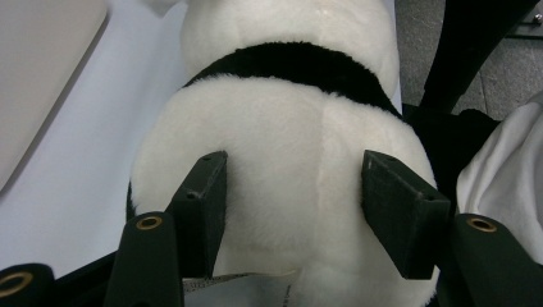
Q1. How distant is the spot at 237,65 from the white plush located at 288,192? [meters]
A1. 0.071 meters

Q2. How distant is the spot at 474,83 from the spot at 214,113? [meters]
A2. 1.203 meters

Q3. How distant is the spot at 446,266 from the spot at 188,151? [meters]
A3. 0.096 meters

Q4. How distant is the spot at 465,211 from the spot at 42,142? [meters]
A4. 0.389 meters

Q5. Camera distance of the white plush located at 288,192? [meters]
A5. 0.098 meters

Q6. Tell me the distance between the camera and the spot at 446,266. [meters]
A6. 0.067 meters

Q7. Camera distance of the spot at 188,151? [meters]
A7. 0.116 meters

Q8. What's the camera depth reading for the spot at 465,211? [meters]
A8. 0.257 meters

